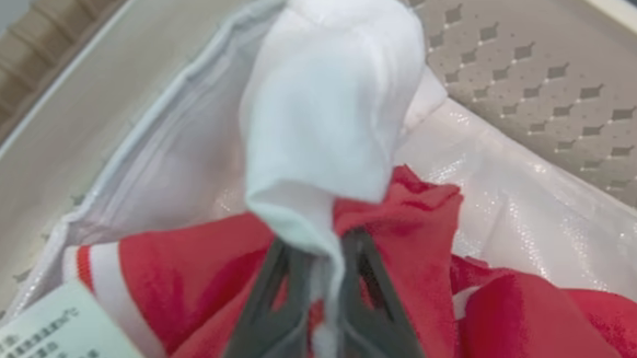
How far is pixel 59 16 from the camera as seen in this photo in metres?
0.12

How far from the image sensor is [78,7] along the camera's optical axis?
123 mm

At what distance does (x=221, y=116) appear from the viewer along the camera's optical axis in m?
0.16

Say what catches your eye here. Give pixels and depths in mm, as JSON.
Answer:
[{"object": "white liner", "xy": [594, 242], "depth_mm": 185}]

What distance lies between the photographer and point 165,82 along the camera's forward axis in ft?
0.50

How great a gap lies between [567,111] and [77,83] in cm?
14.4

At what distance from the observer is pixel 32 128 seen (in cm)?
12.7

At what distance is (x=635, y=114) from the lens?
0.537ft

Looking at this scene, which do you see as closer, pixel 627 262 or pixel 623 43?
pixel 623 43

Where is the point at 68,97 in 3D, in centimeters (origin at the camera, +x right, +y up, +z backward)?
(-6.0, 1.9, -13.1)

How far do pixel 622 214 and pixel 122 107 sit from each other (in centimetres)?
16.2

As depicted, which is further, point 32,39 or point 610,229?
point 610,229

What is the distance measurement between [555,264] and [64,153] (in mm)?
160

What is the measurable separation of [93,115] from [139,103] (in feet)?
0.04

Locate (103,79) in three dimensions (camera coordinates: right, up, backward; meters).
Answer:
(-0.053, 0.025, -0.137)

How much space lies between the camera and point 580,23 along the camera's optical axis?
6.03 inches

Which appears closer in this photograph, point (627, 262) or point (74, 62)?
point (74, 62)

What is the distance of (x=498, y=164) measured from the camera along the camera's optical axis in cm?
19.6
